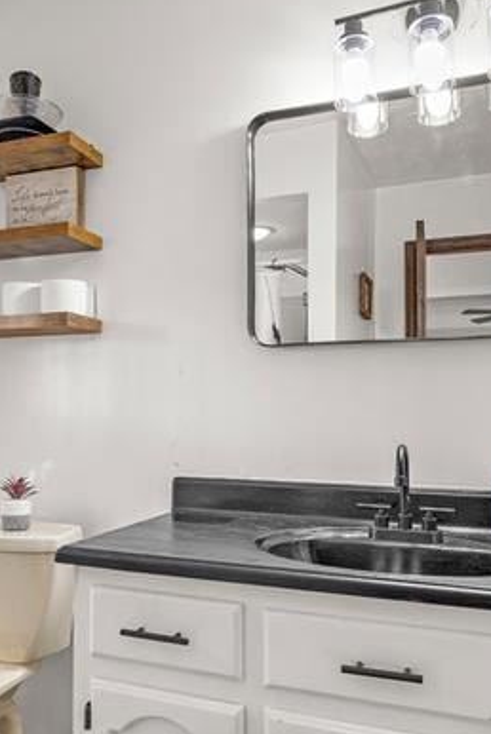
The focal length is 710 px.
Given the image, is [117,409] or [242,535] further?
[117,409]

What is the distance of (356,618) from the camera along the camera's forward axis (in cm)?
119

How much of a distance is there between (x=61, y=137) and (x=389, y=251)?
95 cm

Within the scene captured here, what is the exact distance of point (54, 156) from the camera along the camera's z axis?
209 centimetres

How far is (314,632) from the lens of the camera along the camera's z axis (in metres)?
1.22

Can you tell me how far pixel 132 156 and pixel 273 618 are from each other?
56.8 inches

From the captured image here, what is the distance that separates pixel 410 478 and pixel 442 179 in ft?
2.40

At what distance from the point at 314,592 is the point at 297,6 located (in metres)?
1.55

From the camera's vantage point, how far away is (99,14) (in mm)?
2228

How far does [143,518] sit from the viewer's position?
2.01 m

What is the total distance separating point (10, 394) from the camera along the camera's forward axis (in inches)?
87.4

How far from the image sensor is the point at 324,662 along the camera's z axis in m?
1.21

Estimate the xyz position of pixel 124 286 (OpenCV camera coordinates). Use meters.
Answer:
(-0.36, -0.23, 2.10)

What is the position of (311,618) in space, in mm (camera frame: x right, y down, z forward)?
(116, 451, 1226)

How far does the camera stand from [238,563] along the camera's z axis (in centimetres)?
127

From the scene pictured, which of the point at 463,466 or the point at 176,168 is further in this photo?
the point at 176,168

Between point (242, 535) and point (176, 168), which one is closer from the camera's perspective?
point (242, 535)

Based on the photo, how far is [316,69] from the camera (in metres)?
1.94

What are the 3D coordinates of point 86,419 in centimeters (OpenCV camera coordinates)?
(-48, 16, 211)

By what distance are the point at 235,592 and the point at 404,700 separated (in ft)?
1.13

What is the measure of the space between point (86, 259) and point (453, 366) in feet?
3.66
